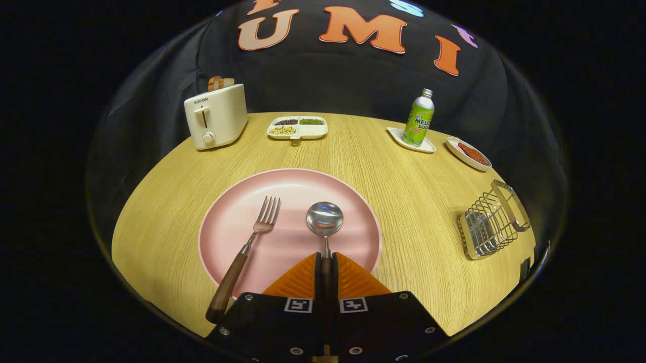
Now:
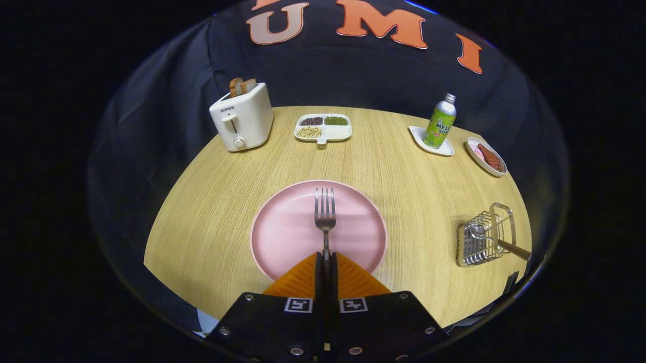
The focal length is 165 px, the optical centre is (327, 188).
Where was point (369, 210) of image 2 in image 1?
[353, 200]
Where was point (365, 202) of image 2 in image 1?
[346, 191]
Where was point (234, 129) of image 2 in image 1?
[205, 123]
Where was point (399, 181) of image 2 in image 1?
[383, 174]
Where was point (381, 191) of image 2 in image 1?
[364, 184]
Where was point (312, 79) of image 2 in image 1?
[290, 86]
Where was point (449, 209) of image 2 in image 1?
[443, 201]
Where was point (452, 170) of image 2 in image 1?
[436, 165]
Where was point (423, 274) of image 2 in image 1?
[432, 274]
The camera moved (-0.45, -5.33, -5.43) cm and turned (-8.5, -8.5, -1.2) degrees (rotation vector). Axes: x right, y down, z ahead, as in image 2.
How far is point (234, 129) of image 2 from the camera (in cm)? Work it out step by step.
Same point in image 1: (205, 123)
Lens distortion: too large to triangulate
Estimated depth ≈ 33.7 cm
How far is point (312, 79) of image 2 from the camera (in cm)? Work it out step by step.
Same point in image 1: (290, 86)
Lens distortion: too large to triangulate
Estimated depth ≈ 57.1 cm
